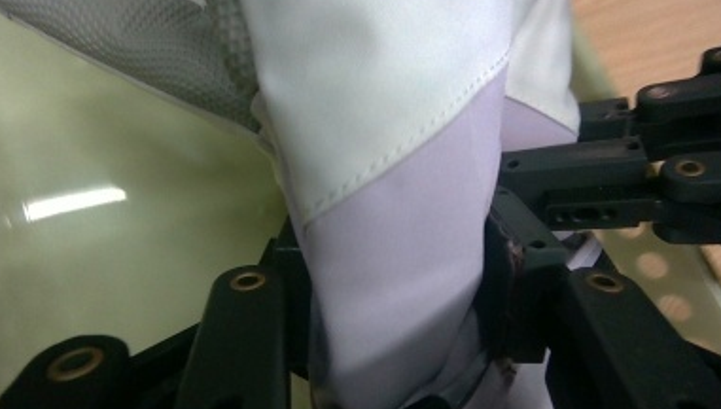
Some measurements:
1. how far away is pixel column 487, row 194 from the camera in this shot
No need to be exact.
roughly 7 centimetres
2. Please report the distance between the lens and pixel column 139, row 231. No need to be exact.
roughly 15 centimetres
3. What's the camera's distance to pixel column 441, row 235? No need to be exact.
roughly 7 centimetres
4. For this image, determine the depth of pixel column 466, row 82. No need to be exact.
roughly 6 centimetres
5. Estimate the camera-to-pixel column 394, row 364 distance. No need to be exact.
roughly 8 centimetres
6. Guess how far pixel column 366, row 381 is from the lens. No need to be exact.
roughly 8 centimetres
